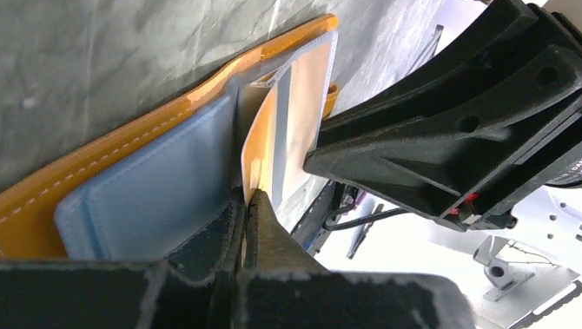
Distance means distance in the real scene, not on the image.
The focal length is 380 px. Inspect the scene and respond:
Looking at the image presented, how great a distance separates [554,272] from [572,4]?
2.427 ft

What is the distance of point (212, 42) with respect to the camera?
0.11m

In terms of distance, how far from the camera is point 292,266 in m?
0.08

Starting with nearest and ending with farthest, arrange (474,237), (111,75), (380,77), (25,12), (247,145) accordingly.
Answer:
1. (25,12)
2. (111,75)
3. (247,145)
4. (380,77)
5. (474,237)

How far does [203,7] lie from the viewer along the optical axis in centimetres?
10.1

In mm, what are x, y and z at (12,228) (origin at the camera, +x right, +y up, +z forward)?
(-58, -13, 74)

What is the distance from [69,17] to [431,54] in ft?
2.10

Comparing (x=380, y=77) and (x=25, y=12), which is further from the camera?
(x=380, y=77)

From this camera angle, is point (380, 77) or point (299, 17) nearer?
point (299, 17)

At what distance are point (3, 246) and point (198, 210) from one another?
64 mm

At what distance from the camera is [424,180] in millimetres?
197

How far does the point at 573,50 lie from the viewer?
0.513ft

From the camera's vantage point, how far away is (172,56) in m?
0.10

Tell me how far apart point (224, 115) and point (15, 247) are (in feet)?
0.23

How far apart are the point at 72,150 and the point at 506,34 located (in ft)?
0.60

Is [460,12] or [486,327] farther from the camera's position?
[486,327]

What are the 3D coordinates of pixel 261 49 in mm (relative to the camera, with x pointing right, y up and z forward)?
(-11, 42, 136)

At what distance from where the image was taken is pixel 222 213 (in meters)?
0.11

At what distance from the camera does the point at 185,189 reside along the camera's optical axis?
120 mm

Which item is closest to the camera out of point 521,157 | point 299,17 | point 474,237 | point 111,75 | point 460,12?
point 111,75

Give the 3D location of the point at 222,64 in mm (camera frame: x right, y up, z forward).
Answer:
(-23, 33, 121)

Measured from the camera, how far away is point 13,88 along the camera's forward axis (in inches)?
2.57

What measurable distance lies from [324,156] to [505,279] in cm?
83.3
